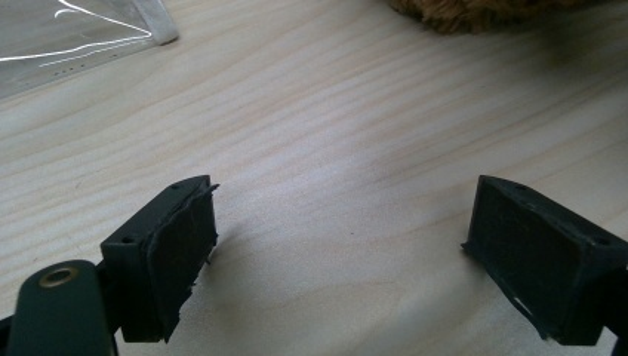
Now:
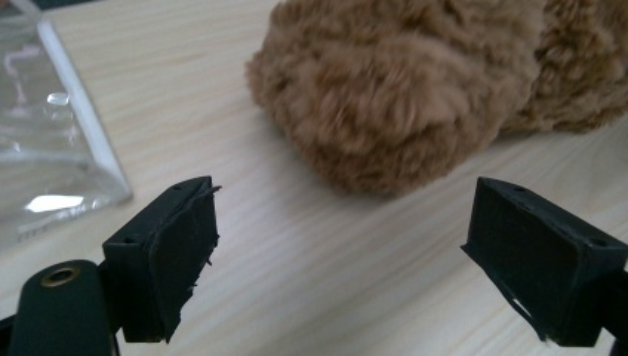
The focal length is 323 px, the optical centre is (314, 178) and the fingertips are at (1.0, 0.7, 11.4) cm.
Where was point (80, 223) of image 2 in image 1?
[120, 60]
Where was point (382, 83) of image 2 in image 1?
out of view
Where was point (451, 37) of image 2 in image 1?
out of view
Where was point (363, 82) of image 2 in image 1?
out of view
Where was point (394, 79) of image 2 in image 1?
out of view
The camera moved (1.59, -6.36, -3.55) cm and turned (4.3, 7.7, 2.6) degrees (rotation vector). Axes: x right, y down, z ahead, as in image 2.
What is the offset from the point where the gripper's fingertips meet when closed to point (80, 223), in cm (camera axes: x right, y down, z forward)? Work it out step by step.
Same point in image 1: (120, 60)
Lens distortion: small
Without the rotation = (120, 60) rotated by (-4.3, -7.7, -2.6) degrees = (56, 87)
Disparity in y = 87 − 223 = -136 px
Pixels from centre = 87 − 178 = -91 px
Depth = (focal length × move down − pixels from centre × move ahead) ÷ disparity = (323 × (-6.36) − (-91) × (-3.55)) ÷ (-136) = (-2054.28 − 323.05) ÷ (-136) = -2377.33 ÷ (-136) = 17.5 cm
Right of the camera = (x − centre x) × depth ÷ focal length = (80 − 314) × 17.5 ÷ 323 = -12.7 cm
Down from the camera = (y − centre y) × depth ÷ focal length = (223 − 178) × 17.5 ÷ 323 = 2.4 cm
From the fingertips = (right, down, depth) − fingertips = (-12.7, 2.4, 17.5) − (1.0, 0.7, 11.4) = (-13.7, 1.7, 6.1) cm
Between the fingers? no
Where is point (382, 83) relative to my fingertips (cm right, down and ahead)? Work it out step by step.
Same point in image 1: out of view, so can't triangulate
Depth ≈ 13.0 cm
Right of the camera = (x − centre x) × depth ÷ focal length = (382 − 314) × 13.0 ÷ 323 = 2.7 cm
Down from the camera = (y − centre y) × depth ÷ focal length = (83 − 178) × 13.0 ÷ 323 = -3.8 cm
From the fingertips = (right, down, depth) − fingertips = (2.7, -3.8, 13.0) − (1.0, 0.7, 11.4) = (1.7, -4.5, 1.6) cm
Between the fingers? no
